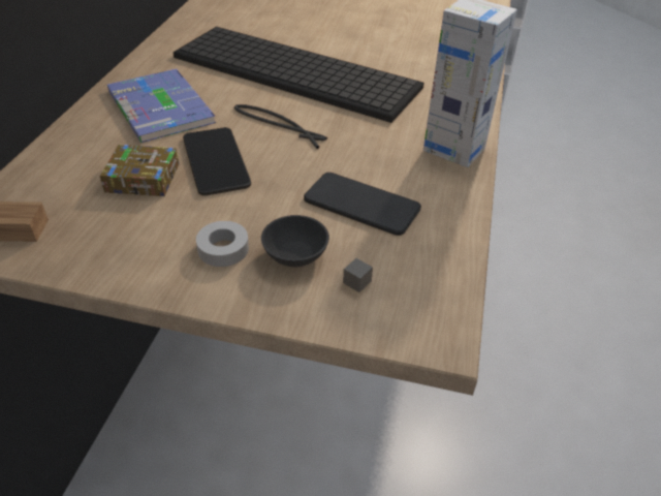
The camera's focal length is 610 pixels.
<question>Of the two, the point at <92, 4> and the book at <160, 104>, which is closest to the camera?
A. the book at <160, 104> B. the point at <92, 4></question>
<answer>A</answer>
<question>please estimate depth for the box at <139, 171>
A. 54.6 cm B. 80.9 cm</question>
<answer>B</answer>
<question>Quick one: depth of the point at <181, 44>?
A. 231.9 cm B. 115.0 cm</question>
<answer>B</answer>
